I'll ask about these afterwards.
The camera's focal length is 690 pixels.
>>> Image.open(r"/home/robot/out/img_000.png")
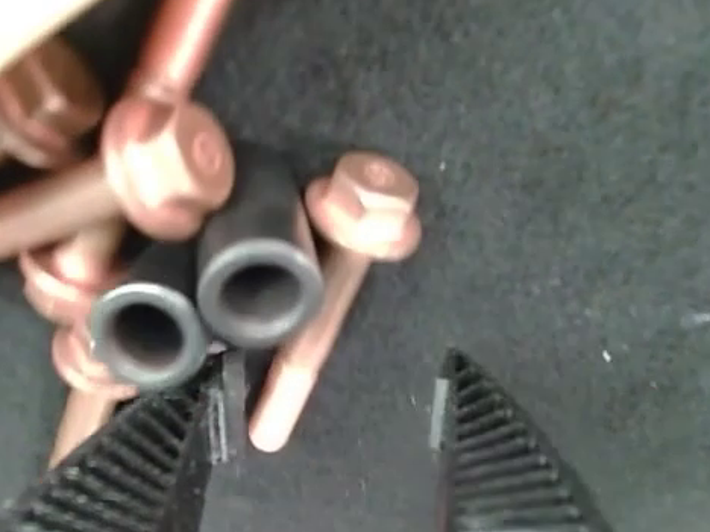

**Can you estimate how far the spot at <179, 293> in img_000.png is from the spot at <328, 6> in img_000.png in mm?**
51 millimetres.

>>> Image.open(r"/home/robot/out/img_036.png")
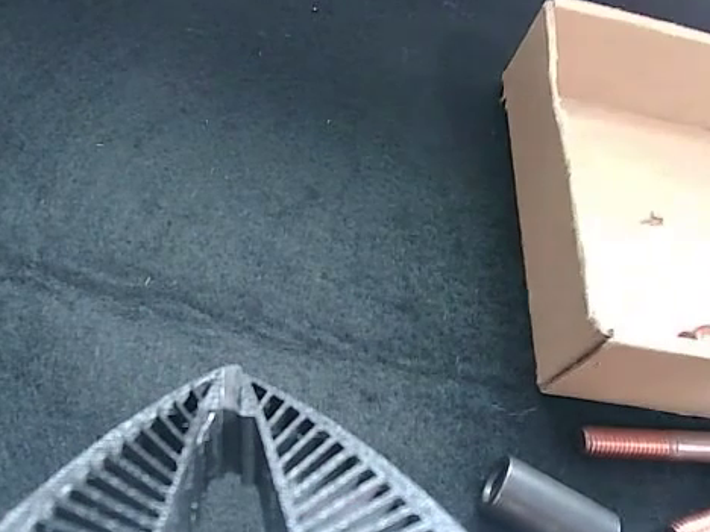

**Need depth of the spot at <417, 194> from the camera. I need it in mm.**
235 millimetres.

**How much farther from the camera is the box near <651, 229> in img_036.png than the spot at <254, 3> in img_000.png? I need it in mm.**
155 millimetres.

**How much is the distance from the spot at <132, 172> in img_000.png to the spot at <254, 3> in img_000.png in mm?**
33 millimetres.

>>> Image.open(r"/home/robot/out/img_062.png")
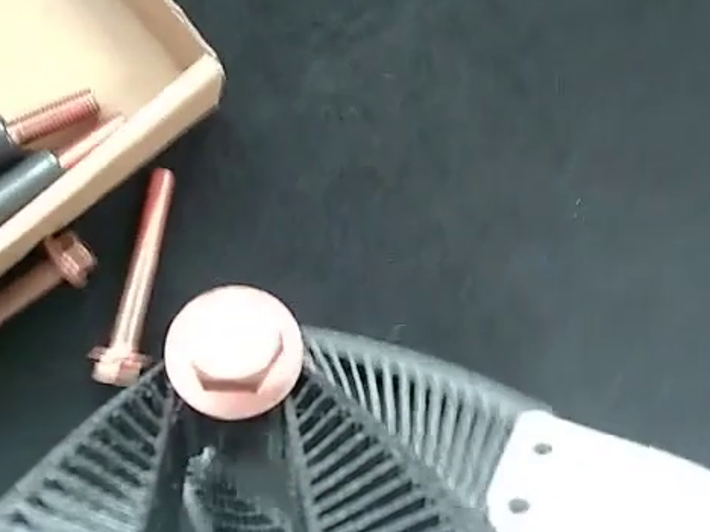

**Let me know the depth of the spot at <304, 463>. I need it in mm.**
99 millimetres.

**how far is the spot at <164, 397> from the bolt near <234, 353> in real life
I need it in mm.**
14 millimetres.

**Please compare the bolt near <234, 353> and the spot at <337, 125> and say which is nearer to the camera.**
The bolt near <234, 353>.

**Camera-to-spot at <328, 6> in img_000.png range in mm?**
109 millimetres.

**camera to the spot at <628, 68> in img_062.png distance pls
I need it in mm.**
268 millimetres.

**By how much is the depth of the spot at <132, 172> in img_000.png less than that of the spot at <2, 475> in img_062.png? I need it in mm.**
116 millimetres.

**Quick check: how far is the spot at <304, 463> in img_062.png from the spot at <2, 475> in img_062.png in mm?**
169 millimetres.

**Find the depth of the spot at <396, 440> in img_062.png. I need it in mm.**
101 millimetres.

